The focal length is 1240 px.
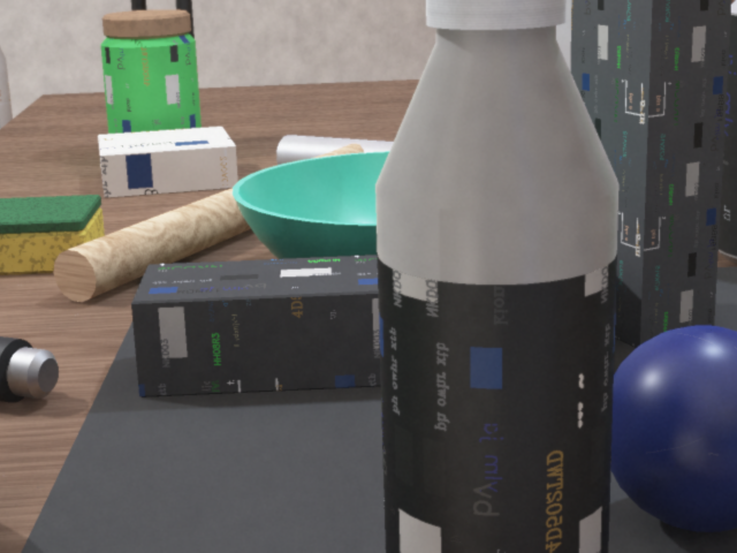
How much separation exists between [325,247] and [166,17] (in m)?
0.38

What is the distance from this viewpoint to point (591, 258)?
0.862 feet

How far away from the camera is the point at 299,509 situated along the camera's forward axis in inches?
14.43

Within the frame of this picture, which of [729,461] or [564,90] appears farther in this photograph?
[729,461]

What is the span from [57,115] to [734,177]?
69.3 cm

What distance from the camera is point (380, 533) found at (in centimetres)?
35.1

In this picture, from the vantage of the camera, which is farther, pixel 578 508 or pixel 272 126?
pixel 272 126

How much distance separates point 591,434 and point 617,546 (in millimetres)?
78

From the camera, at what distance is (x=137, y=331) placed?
44.7 centimetres

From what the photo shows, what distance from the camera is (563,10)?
26.2 centimetres

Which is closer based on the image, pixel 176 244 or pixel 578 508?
pixel 578 508

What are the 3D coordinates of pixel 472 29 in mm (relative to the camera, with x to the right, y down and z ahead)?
(21, -51, 255)

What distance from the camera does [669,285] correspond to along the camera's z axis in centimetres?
48.5

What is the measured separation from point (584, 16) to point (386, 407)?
0.25m

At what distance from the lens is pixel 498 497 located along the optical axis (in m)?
0.27

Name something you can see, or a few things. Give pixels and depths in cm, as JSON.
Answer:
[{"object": "jar", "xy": [150, 72], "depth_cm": 84.2}, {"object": "ball", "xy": [707, 429], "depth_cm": 31.8}, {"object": "box", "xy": [167, 161], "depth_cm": 77.8}]

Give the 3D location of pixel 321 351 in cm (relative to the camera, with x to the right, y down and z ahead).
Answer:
(-1.7, 2.8, 45.2)

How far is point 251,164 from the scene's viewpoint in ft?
2.85
